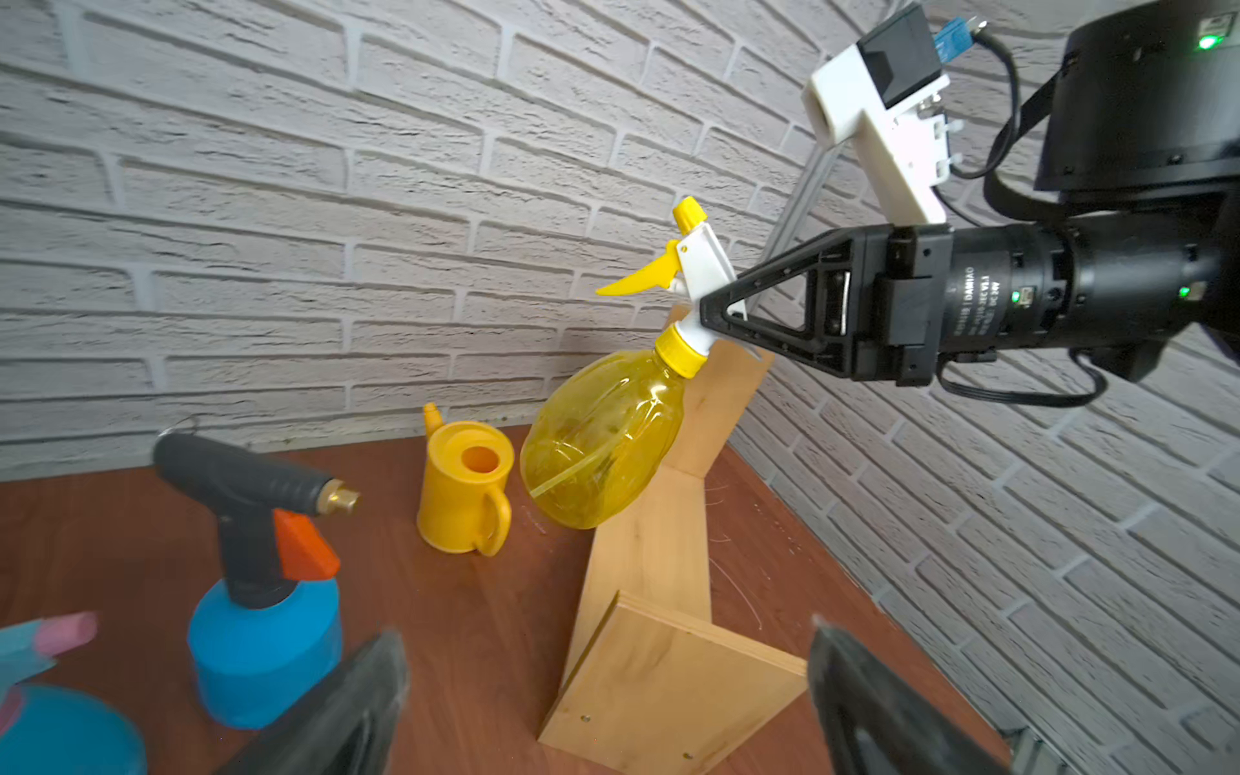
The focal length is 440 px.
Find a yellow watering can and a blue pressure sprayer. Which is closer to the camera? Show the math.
Yellow watering can: pixel (463, 498), depth ~ 47.3 cm
Blue pressure sprayer: pixel (265, 644), depth ~ 30.6 cm
Comparison: 30.6 < 47.3
Answer: blue pressure sprayer
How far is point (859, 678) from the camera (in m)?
0.076
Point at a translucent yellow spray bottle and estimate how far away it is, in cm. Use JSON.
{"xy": [604, 443], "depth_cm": 26.8}
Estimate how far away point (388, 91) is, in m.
0.426
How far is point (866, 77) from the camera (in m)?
0.186
